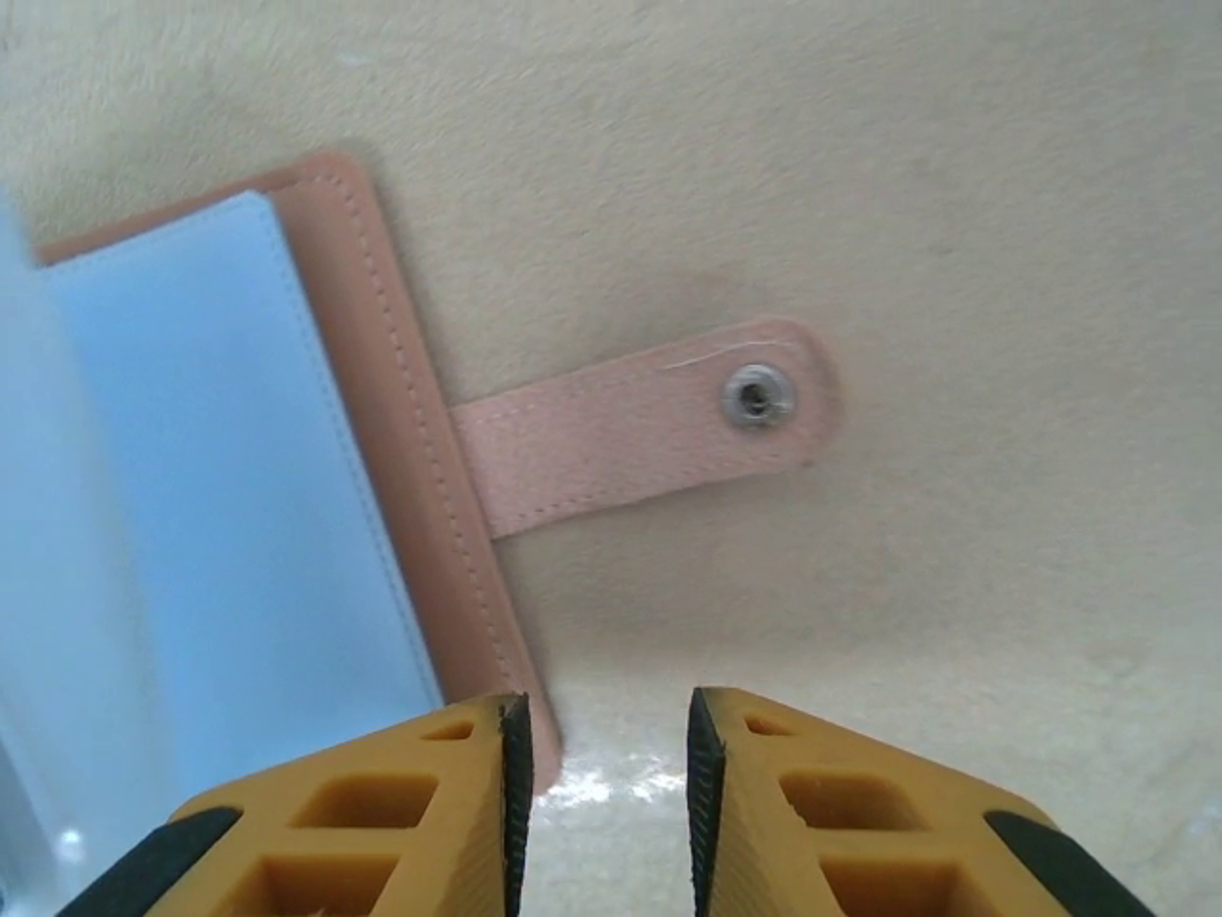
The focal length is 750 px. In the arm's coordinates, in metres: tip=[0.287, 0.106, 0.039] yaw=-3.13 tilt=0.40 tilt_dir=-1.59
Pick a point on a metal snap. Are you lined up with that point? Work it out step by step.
Metal snap: pixel (757, 396)
Spot straight below the gripper: (610, 651)
Gap right in the picture ~ 0.022 m
Gap up in the picture ~ 0.041 m
Picture right, in the arm's axes = (cos(yaw), sin(yaw)) = (cos(-3.13), sin(-3.13)) = (-1.000, -0.012)
Picture up, in the arm's axes = (-sin(yaw), cos(yaw)) = (0.012, -1.000)
Move = gap right * picture right + gap up * picture up = 0.022 * (-1.000, -0.012) + 0.041 * (0.012, -1.000) = (-0.022, -0.041) m
New position = tip + move = (0.287, 0.106) + (-0.022, -0.041) = (0.265, 0.065) m
Length of the move = sqrt((-0.022)**2 + (-0.041)**2) = 0.047 m
Lined up (within 0.02 m)? 0.047 >= 0.02, so no
